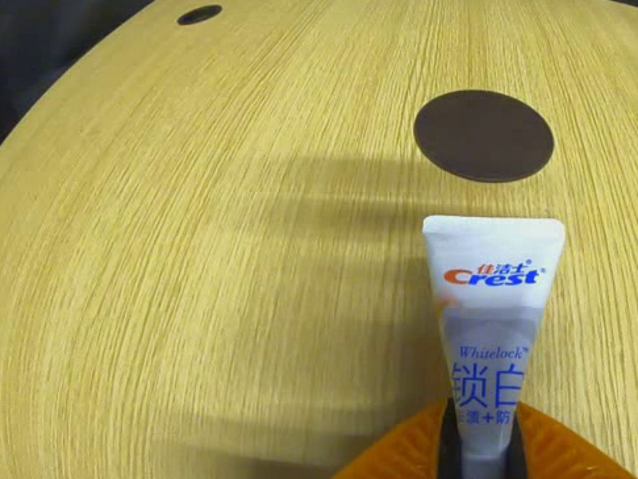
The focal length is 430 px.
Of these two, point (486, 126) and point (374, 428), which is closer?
point (374, 428)

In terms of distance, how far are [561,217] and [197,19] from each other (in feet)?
1.595

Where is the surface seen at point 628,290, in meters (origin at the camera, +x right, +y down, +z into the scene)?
(0.167, 0.034, 0.184)

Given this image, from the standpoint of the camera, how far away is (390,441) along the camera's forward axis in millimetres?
121

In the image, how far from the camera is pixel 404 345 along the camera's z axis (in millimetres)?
195

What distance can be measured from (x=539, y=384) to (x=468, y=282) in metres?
0.093

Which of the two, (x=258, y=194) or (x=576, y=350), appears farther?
(x=258, y=194)

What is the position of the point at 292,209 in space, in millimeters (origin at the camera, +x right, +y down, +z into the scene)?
(-16, -20, 254)

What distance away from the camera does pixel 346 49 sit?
353mm

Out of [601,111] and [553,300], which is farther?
[601,111]

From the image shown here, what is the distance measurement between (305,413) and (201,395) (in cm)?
5.7

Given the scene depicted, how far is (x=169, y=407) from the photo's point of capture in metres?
0.200

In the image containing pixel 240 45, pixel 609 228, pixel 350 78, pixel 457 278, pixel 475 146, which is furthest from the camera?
pixel 240 45

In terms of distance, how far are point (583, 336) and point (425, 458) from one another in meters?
0.126

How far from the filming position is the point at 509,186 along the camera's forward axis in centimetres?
23.8

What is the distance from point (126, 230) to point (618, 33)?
0.539 metres

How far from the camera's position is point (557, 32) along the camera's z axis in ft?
1.139

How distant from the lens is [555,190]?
23.0cm

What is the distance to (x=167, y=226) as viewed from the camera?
265 mm

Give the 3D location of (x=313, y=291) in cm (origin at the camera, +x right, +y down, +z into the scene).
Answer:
(-0.4, 3.0, 22.1)

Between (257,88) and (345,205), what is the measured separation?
0.162 m

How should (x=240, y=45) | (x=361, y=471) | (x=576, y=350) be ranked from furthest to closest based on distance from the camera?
1. (x=240, y=45)
2. (x=576, y=350)
3. (x=361, y=471)

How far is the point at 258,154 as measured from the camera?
28.6 centimetres
